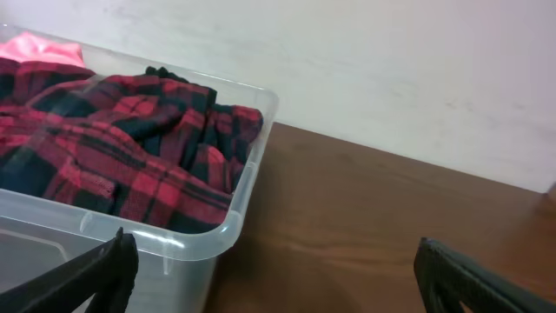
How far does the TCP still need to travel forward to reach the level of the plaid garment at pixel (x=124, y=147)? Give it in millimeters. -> roughly 97 millimeters
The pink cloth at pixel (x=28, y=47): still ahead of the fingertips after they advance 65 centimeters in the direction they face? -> no
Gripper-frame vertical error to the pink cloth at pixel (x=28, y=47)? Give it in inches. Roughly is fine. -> up 2 inches
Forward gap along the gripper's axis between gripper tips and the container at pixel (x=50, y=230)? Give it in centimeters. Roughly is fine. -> roughly 5 centimeters
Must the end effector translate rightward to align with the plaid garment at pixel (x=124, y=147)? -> no
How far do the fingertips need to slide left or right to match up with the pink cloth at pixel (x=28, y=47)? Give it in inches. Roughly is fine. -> left 11 inches
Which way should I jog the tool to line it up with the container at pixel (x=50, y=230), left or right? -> left
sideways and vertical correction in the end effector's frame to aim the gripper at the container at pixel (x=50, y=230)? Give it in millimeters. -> left 120 millimeters and down 27 millimeters
